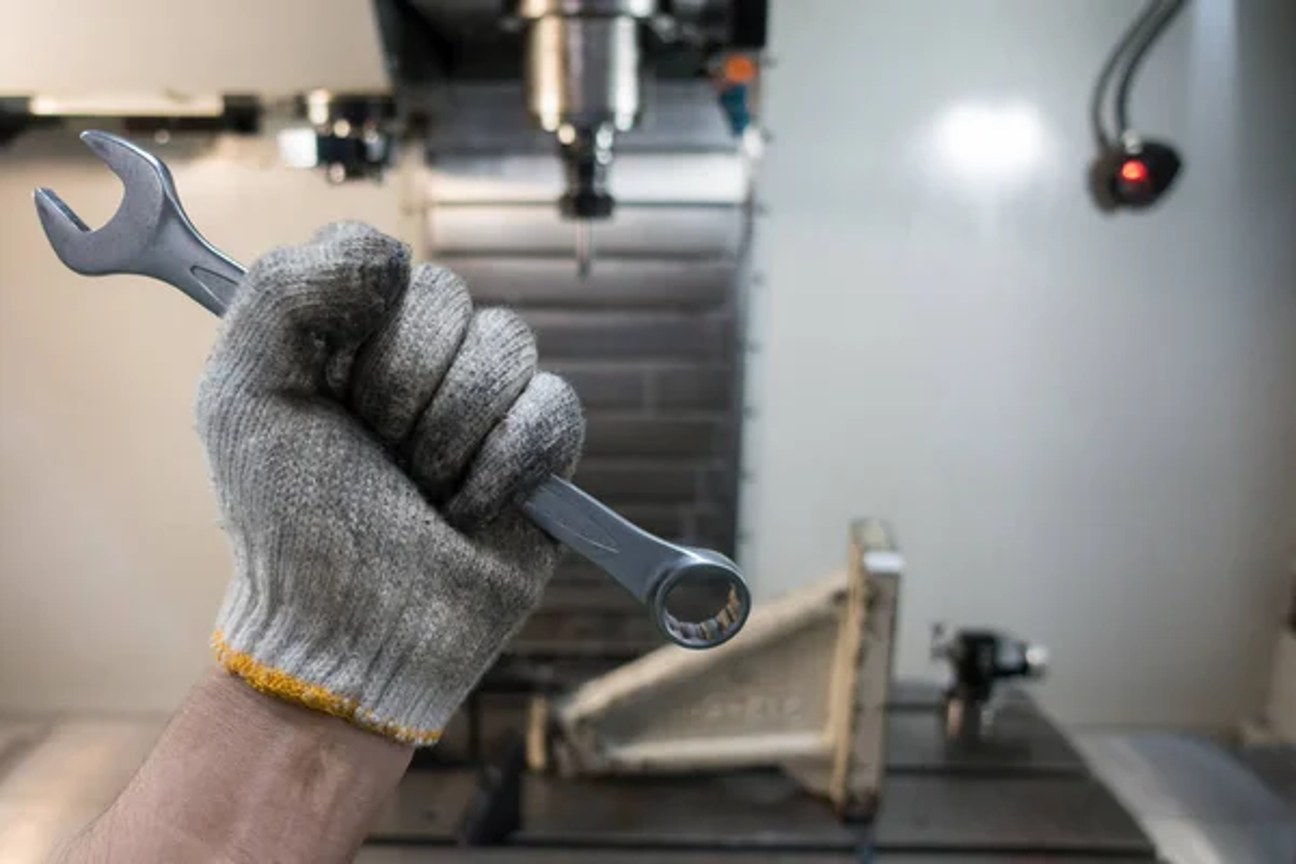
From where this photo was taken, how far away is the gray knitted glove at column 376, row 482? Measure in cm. 31.4cm
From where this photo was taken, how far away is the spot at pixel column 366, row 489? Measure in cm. 31.3cm
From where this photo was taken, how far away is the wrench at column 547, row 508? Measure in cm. 31.5cm
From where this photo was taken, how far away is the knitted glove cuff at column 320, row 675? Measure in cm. 31.9cm
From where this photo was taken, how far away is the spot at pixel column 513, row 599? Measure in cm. 33.8cm
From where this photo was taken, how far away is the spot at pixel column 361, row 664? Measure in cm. 32.3cm
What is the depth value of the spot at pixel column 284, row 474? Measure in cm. 30.7cm
